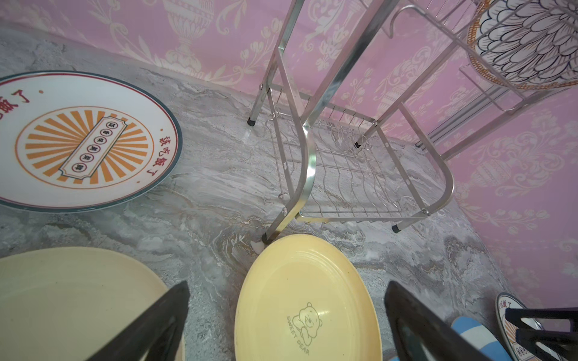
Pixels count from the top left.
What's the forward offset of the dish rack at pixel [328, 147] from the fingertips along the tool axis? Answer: Approx. 16.5 inches
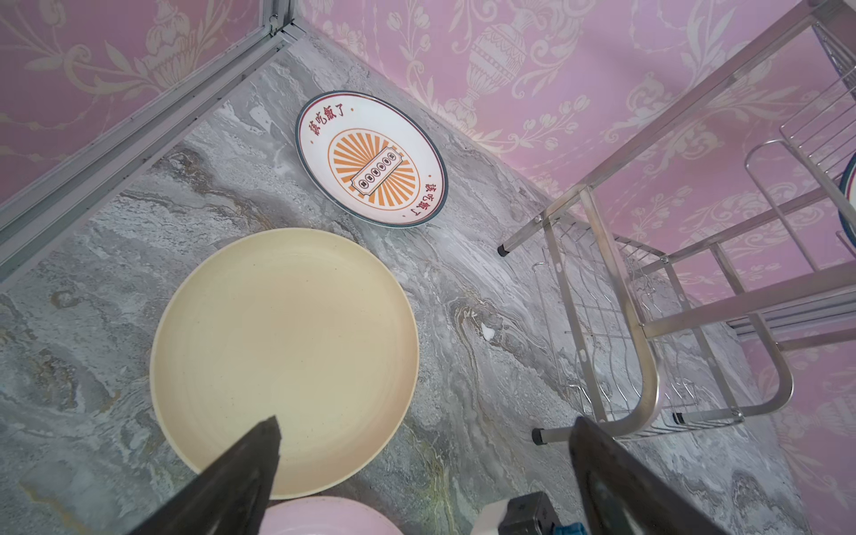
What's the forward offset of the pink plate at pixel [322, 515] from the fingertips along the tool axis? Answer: Approx. 2.0 inches
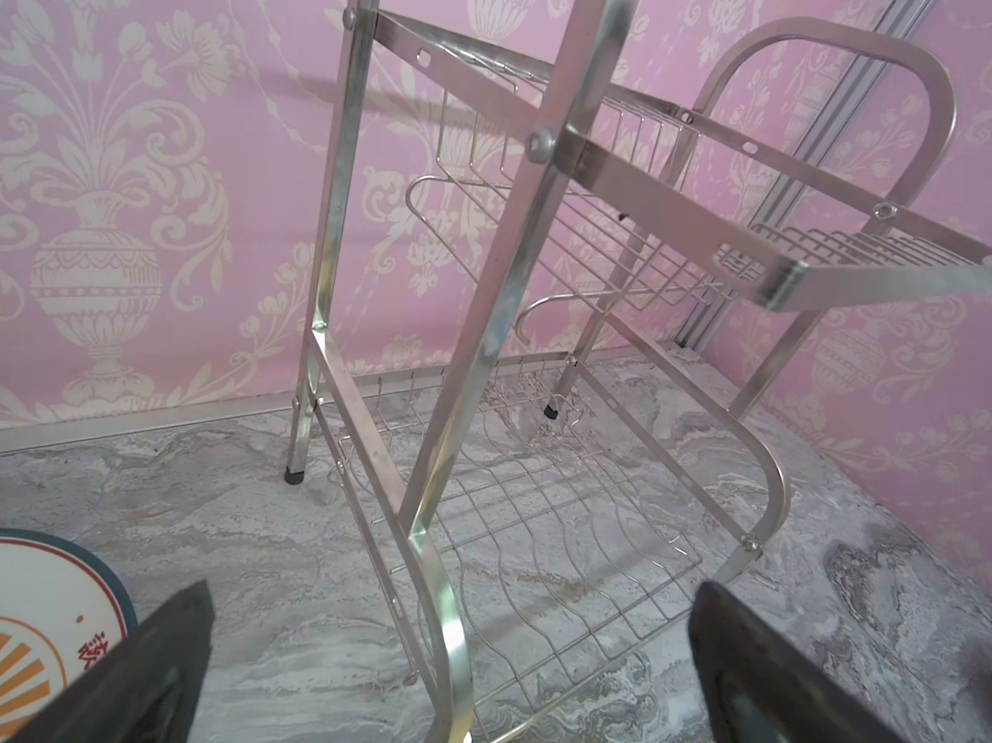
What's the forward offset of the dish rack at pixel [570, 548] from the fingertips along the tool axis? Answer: Approx. 10.1 inches
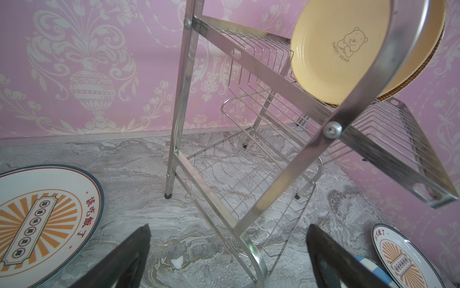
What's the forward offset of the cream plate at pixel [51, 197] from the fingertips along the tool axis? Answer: Approx. 6.2 inches
